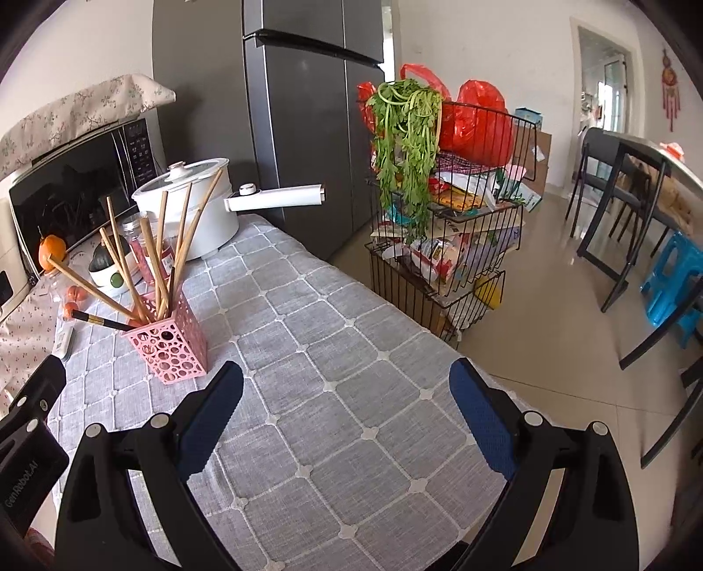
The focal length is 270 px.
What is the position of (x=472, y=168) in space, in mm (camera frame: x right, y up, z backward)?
(231, 226, -424)

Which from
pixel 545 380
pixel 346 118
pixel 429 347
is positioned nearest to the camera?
pixel 429 347

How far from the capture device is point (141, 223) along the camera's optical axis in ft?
0.51

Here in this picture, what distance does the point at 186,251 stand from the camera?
0.752ft

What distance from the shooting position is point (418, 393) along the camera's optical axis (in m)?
0.26

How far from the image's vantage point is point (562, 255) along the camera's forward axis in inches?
42.85

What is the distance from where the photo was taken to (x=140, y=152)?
50.6cm

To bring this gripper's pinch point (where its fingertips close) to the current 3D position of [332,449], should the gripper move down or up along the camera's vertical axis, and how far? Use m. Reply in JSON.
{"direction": "down", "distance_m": 0.113}

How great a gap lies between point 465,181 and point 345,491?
1.634 ft

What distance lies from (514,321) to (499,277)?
0.23 metres

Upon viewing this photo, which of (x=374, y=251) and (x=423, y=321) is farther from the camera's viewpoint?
(x=374, y=251)

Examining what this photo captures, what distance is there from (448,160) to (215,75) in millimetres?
673

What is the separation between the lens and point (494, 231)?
1.673 feet

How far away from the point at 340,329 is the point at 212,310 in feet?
0.70

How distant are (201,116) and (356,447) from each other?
0.91 meters

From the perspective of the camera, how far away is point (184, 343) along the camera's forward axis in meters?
0.26

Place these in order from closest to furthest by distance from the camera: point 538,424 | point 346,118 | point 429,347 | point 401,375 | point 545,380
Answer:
point 538,424, point 401,375, point 429,347, point 545,380, point 346,118

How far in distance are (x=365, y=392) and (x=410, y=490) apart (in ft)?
0.38

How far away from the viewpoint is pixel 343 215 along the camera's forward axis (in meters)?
1.02

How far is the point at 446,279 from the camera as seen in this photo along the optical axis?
0.50 metres

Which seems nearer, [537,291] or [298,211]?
[298,211]

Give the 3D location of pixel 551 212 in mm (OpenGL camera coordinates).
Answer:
(1568, 600, -1578)

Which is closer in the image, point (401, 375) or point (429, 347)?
point (401, 375)

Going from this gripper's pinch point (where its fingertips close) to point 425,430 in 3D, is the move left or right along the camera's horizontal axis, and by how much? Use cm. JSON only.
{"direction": "right", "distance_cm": 7.5}

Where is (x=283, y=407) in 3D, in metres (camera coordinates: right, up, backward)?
(-0.067, -0.125, -0.264)

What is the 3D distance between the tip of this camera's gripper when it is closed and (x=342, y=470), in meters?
0.15

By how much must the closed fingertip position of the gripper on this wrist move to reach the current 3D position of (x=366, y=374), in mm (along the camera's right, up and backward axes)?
(21, -57, -163)
